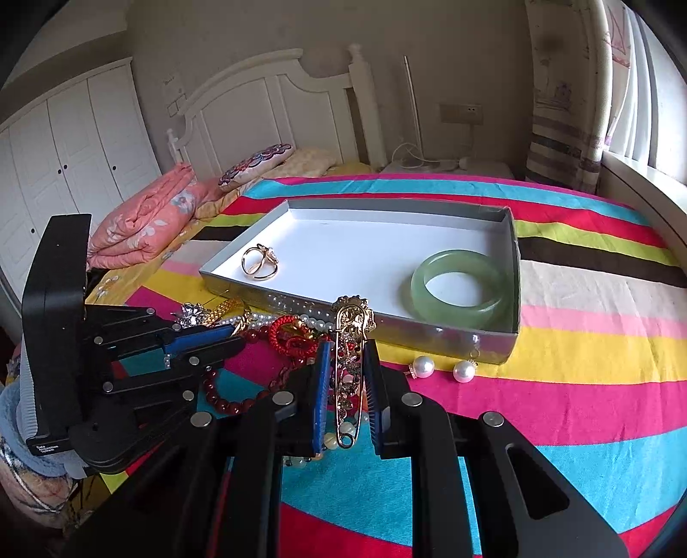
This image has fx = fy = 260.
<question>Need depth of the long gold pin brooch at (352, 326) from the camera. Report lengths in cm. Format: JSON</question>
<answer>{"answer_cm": 12.1}</answer>
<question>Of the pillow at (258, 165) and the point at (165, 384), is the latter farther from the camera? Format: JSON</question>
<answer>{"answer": false}</answer>
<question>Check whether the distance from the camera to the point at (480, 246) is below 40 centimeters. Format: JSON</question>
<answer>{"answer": true}</answer>
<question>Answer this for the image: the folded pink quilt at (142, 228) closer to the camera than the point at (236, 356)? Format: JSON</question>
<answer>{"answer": false}</answer>
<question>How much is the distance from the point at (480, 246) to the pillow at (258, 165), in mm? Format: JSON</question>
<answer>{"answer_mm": 963}</answer>
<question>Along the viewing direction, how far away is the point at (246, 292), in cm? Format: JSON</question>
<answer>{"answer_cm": 22.6}</answer>
